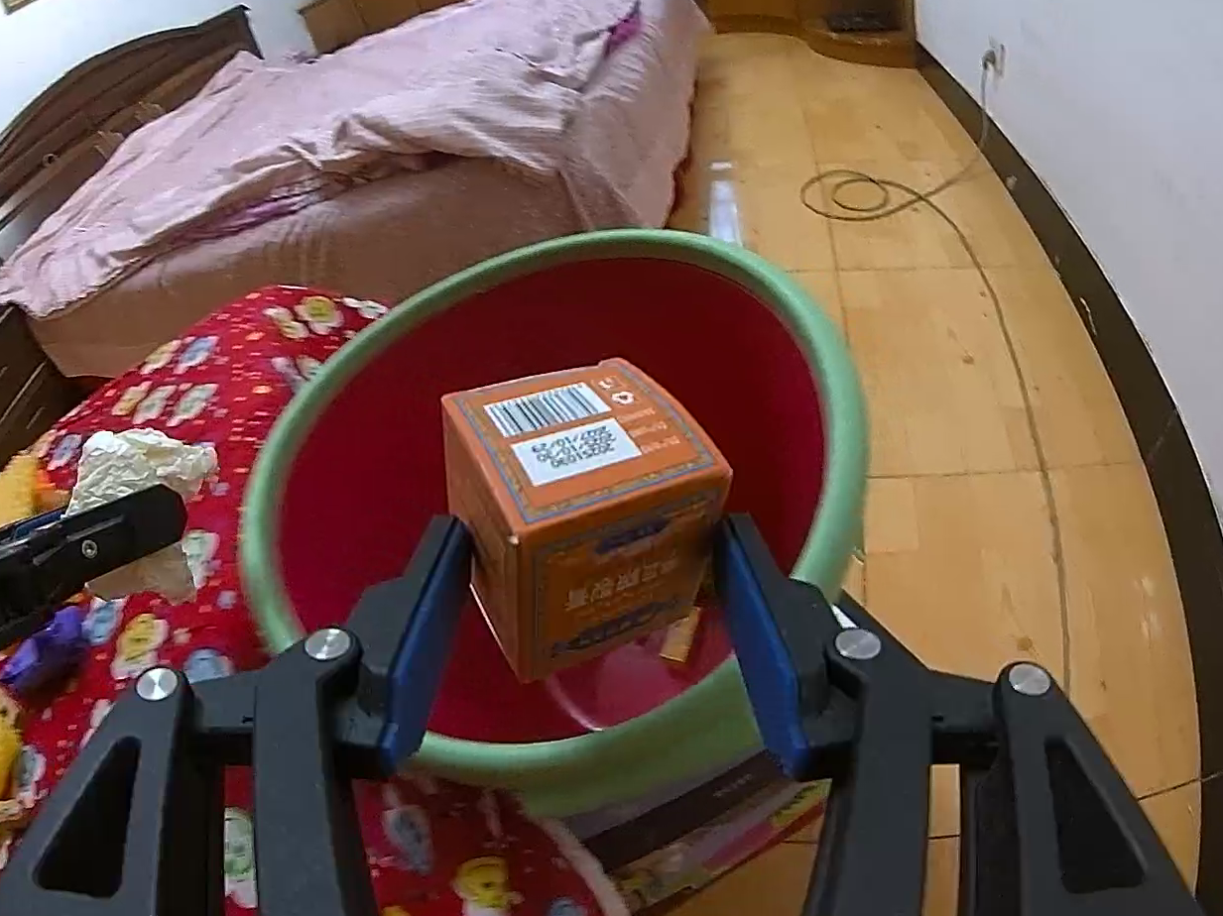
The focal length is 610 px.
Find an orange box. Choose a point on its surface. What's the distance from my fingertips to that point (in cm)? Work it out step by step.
Where the fingertips would meet: at (593, 542), depth ~ 12.9 cm
Orange box: at (587, 510), depth ~ 9.7 cm
Forward = object depth - fingertip depth = 9.7 - 12.9 = -3.2 cm
Right of the fingertips ~ -0.1 cm
Down from the fingertips ~ -1.4 cm
Straight-line distance = sqrt(forward**2 + right**2 + down**2) = sqrt((-3.2)**2 + (-0.1)**2 + (-1.4)**2) = 3.5 cm
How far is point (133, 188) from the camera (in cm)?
151.1
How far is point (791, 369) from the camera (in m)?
0.230
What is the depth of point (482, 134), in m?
0.733
